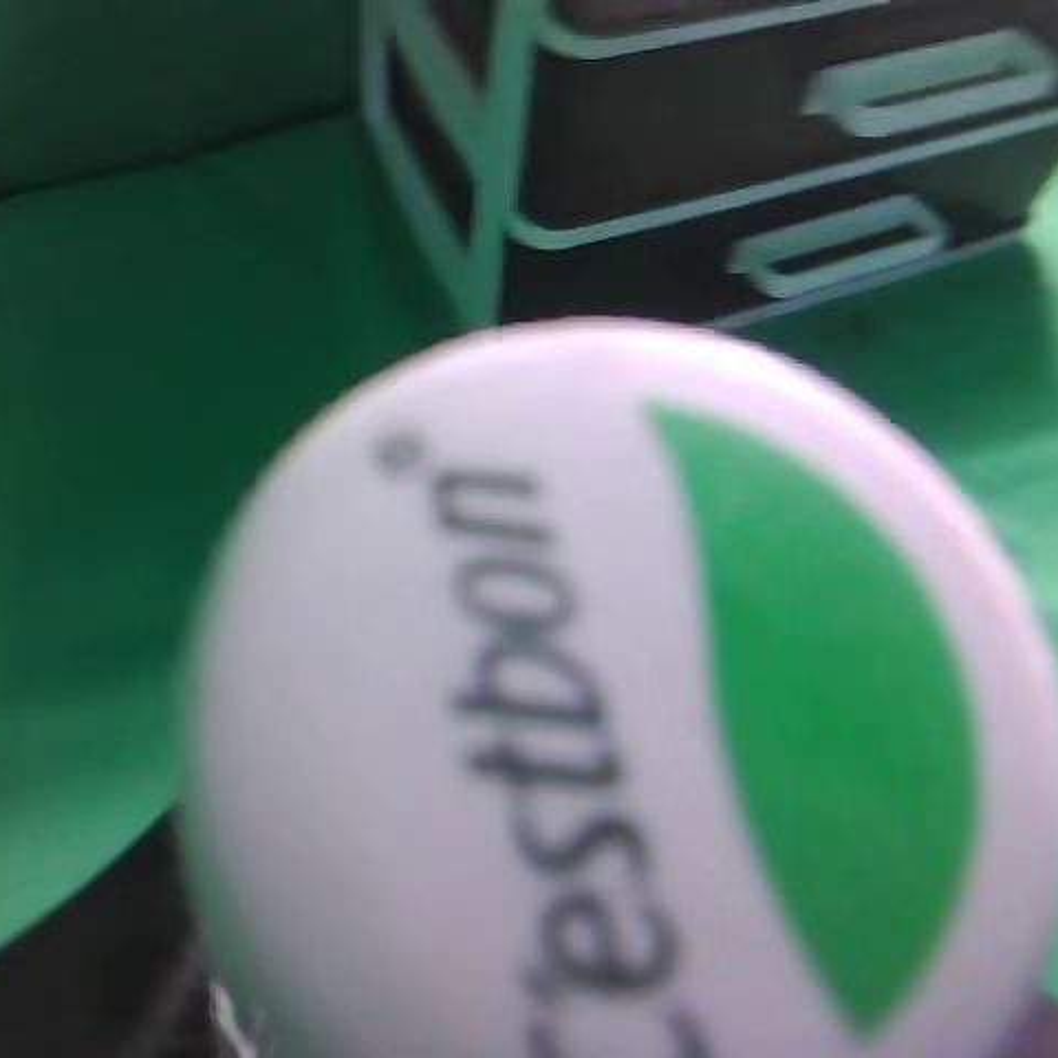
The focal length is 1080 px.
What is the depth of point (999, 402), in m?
0.563
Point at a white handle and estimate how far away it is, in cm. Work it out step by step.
Position in the image: (931, 87)
Edge pixels: (926, 49), (941, 122)
Size in the image = sqrt((941 - 926)^2 + (122 - 49)^2) = 75 px
Physical size ≈ 3.1 cm
Depth = focal length * physical size / size in the image = 1080 * 3.1 / 75 = 44.6 cm
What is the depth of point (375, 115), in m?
0.636
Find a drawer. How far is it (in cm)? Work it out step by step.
Position in the image: (779, 254)
Edge pixels: (787, 198), (809, 301)
Size in the image = sqrt((809 - 787)^2 + (301 - 198)^2) = 105 px
Physical size ≈ 5.1 cm
Depth = focal length * physical size / size in the image = 1080 * 5.1 / 105 = 52.5 cm
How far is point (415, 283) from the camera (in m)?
0.595
